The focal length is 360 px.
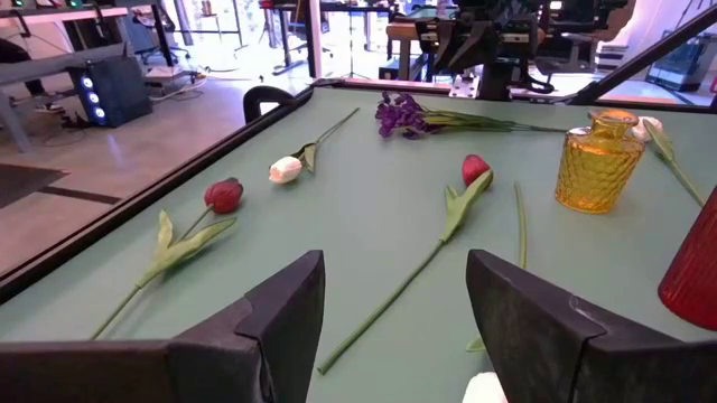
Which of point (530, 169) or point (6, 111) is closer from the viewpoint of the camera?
point (530, 169)

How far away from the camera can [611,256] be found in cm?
33.0

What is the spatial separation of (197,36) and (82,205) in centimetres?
338.8

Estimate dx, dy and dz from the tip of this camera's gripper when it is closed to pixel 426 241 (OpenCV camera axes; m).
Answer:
(0.052, 0.016, 0.244)

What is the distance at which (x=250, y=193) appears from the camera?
1.423ft

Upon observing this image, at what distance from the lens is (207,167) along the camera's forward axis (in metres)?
0.491

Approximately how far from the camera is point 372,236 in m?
0.359

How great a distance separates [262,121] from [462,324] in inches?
18.67

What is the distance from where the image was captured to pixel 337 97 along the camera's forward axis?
2.473ft

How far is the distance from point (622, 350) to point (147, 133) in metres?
3.304

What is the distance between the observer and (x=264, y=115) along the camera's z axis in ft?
2.061

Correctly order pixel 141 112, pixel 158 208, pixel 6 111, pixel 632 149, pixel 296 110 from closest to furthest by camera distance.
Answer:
pixel 632 149 → pixel 158 208 → pixel 296 110 → pixel 6 111 → pixel 141 112

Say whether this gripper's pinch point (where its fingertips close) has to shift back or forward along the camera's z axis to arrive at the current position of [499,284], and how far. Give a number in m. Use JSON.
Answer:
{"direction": "back", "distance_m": 0.025}

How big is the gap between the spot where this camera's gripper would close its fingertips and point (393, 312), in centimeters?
18.2

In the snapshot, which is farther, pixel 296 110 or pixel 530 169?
pixel 296 110

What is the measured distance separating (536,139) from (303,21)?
3.869 m

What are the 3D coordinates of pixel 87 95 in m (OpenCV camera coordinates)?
(-2.153, -0.860, 2.817)

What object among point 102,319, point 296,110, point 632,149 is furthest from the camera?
point 296,110

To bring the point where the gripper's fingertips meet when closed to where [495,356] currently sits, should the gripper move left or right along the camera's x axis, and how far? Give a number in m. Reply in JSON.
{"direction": "right", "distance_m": 0.022}

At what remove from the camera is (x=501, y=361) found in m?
0.085

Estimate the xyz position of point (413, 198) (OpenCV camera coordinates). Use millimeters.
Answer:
(60, -7, 418)

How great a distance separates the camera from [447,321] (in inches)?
10.69

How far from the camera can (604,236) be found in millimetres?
356

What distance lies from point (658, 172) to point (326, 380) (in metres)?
0.495

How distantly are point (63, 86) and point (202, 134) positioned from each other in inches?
56.28

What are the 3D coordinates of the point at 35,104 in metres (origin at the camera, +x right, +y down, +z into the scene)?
(-2.538, -0.781, 2.788)
